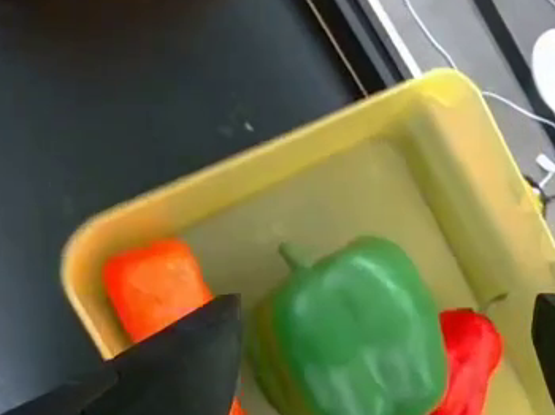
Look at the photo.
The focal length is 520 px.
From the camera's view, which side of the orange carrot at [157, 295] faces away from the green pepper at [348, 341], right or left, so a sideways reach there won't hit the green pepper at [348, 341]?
left

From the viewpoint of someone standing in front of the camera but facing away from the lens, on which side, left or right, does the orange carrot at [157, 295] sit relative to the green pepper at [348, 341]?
left

